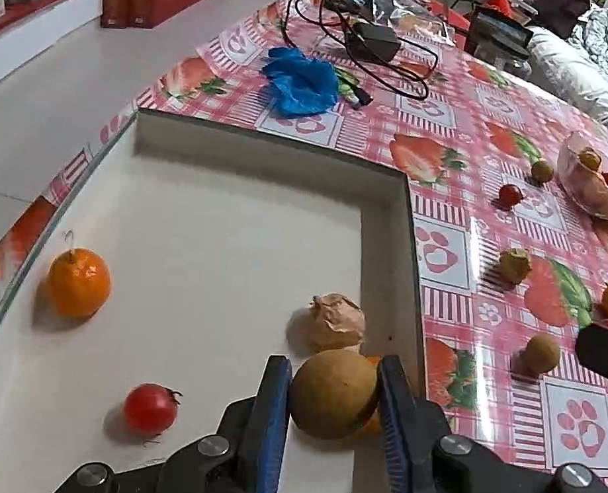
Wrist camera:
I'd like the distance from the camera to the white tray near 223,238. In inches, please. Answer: Close to 10.0 in.
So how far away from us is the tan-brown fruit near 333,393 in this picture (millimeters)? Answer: 100 mm or so.
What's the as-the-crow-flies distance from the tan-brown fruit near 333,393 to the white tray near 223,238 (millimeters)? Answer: The distance is about 170 mm.
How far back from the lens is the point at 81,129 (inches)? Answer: Roughly 45.3 in from the viewpoint.
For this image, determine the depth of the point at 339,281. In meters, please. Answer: I'd estimate 0.249 m.
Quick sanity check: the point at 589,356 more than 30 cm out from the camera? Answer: No.
